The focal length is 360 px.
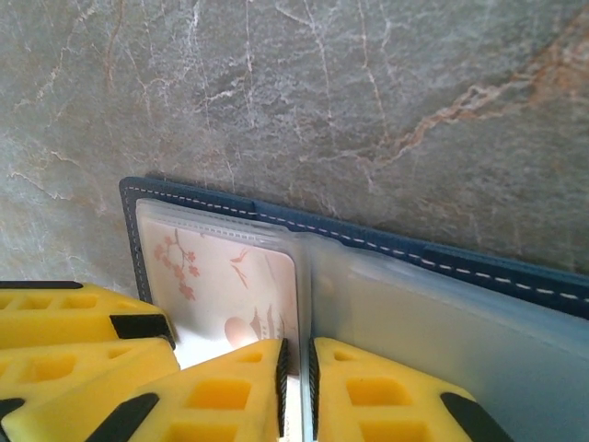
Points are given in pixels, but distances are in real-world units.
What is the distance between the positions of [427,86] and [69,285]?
0.128 meters

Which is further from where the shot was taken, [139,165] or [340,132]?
[139,165]

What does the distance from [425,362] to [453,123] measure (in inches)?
1.76

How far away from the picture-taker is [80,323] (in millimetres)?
107

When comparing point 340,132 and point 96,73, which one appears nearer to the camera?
point 340,132

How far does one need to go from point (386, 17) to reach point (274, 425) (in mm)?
76

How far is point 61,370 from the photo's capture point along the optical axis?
0.086 meters

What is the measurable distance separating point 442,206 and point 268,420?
0.048 meters

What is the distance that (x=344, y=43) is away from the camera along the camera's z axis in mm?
68

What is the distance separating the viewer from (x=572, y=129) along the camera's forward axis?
52 mm

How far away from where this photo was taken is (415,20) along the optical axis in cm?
6.0

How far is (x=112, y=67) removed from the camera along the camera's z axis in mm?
113

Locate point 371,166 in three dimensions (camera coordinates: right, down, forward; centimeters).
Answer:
(1.5, -1.0, 7.3)

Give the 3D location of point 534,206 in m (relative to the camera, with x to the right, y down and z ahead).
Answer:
(0.039, -0.002, 0.058)

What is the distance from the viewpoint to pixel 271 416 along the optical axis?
0.063 m

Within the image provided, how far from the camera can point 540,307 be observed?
0.184 feet

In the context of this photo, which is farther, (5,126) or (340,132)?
(5,126)
